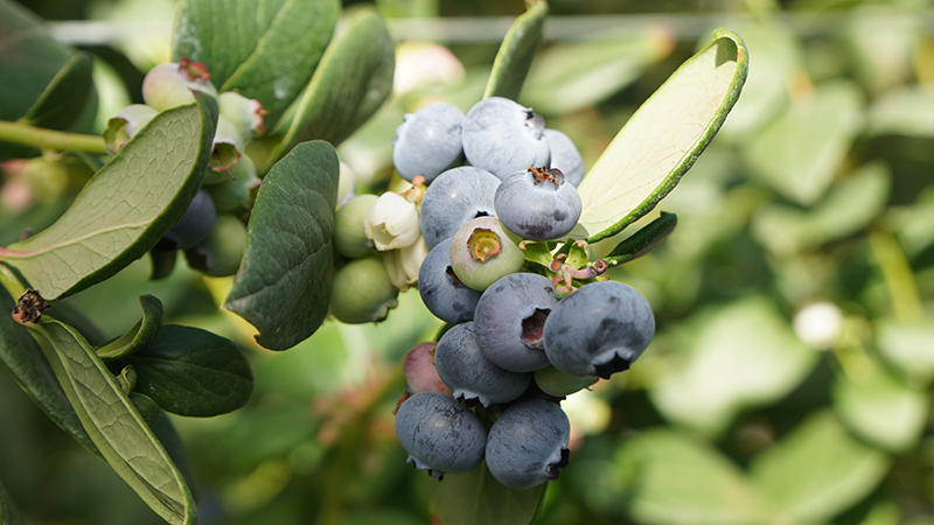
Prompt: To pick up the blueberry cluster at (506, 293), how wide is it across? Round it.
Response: 3 cm

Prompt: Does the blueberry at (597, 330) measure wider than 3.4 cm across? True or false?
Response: false

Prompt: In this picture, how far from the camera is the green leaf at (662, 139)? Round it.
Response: 13 cm

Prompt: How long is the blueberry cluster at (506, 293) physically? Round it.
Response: 6 cm

